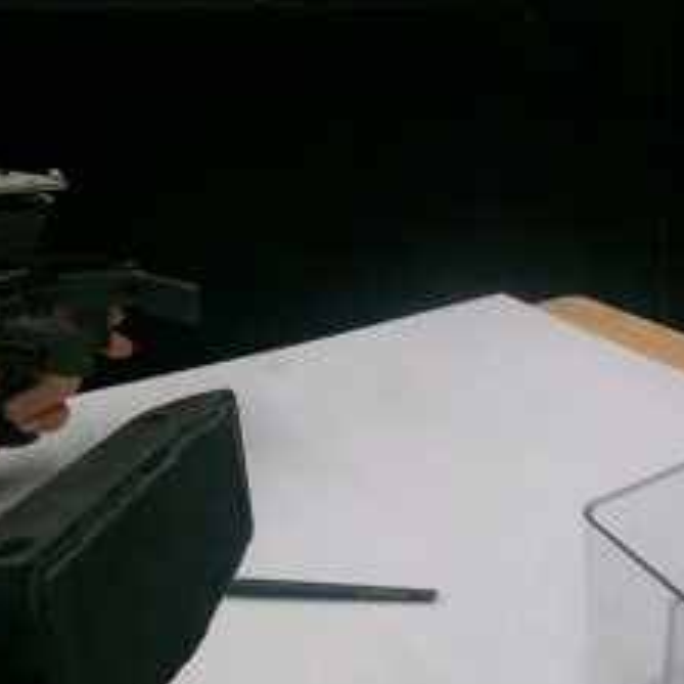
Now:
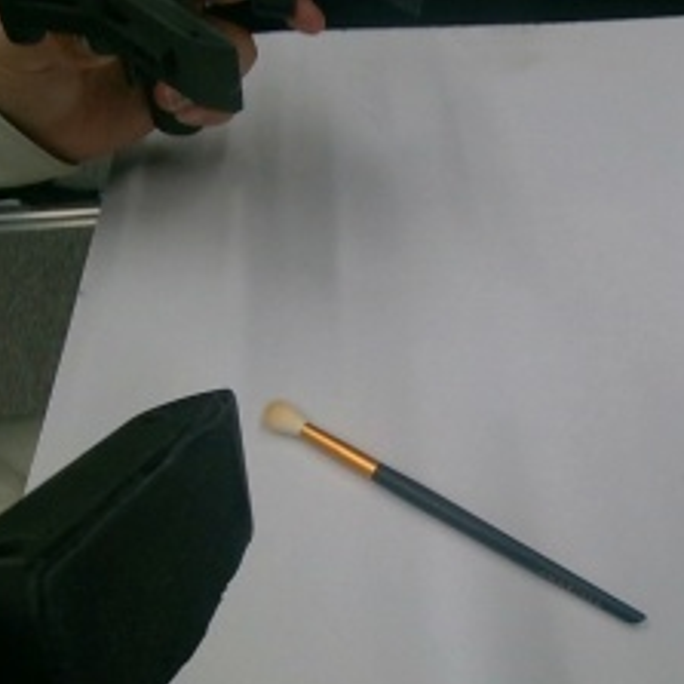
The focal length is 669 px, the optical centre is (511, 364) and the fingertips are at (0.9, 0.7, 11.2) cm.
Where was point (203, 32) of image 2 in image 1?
[66, 331]
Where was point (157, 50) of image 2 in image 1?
[34, 346]
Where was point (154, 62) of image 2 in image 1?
[33, 354]
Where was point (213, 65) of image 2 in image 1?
[75, 347]
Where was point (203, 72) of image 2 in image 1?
[68, 352]
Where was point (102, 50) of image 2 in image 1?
out of view
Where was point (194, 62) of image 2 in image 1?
[61, 348]
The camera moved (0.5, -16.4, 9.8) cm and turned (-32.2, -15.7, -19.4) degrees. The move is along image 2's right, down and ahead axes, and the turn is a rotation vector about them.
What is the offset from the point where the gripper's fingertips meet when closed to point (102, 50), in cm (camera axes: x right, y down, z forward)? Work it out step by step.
In image 1: out of view, so can't triangulate
Depth: about 21.0 cm
Right of the camera: about -13.0 cm
Down from the camera: about -10.0 cm
Offset = (right, down, depth) - fingertips = (-13.0, -10.0, 21.0) - (0.9, 0.7, 11.2) = (-13.9, -10.7, 9.8) cm
Between the fingers? no
